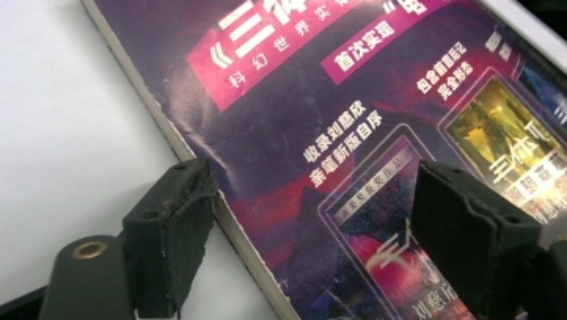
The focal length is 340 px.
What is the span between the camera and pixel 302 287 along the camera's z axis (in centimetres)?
10.3

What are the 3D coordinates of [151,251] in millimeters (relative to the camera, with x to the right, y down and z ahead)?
(-26, 18, 66)

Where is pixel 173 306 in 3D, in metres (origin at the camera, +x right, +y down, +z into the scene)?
(-0.022, 0.030, 0.068)

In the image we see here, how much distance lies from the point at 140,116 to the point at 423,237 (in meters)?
0.10

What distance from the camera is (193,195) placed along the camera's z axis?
0.264 ft

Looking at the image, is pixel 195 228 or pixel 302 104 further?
pixel 302 104

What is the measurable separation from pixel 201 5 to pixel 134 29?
0.03 m

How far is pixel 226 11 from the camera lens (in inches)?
5.04

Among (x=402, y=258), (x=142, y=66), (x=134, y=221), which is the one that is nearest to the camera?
(x=134, y=221)

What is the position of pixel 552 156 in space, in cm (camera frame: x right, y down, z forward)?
(9.2, -0.1, 11.7)

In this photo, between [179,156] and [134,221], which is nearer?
[134,221]

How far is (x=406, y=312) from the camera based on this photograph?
0.10 meters

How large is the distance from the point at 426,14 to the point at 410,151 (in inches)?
2.18

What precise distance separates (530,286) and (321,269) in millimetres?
55

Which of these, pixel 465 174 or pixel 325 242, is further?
pixel 325 242

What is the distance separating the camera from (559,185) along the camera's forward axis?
0.12 meters

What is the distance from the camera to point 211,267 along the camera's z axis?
110mm

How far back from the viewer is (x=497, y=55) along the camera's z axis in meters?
0.13

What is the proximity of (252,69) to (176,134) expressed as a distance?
0.115ft

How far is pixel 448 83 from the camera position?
0.12 metres

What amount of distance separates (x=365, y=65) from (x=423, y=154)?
0.04m

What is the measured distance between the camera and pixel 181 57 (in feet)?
0.41

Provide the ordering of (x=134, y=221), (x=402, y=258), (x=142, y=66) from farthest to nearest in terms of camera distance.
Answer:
(x=142, y=66)
(x=402, y=258)
(x=134, y=221)
